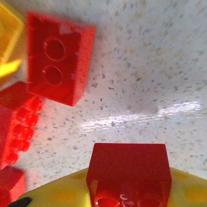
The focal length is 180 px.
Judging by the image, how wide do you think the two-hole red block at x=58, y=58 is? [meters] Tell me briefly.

Looks like 0.035 meters.

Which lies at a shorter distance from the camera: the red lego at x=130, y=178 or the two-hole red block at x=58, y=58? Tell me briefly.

Going with the red lego.

